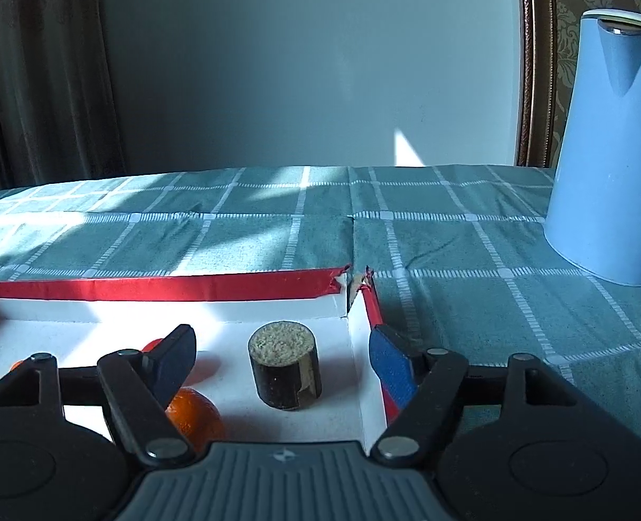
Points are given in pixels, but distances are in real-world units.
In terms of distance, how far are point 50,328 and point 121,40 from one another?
1147 mm

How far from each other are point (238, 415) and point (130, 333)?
0.330 feet

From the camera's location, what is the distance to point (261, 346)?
7.44 inches

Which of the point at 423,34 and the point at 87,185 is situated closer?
the point at 87,185

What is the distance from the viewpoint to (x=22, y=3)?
71.6 cm

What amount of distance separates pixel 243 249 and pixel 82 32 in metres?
1.161

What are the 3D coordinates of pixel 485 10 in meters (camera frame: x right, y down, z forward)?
(0.394, -0.557, 0.714)

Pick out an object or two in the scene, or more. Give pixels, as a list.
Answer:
- tall pale blue kettle [618,144]

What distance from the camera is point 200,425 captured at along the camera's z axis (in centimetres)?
15.4

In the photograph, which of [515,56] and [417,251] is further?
[515,56]

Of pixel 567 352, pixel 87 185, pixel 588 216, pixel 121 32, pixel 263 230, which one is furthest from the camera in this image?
pixel 121 32

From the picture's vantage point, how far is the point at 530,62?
2.174 feet

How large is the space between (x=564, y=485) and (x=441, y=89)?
0.951 meters

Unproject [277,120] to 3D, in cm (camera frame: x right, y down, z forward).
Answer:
(-11.1, -37.5, 101.1)

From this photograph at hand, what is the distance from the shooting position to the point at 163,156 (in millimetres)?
1164

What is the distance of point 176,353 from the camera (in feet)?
0.364

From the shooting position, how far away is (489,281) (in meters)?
0.291

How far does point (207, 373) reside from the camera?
21.5cm
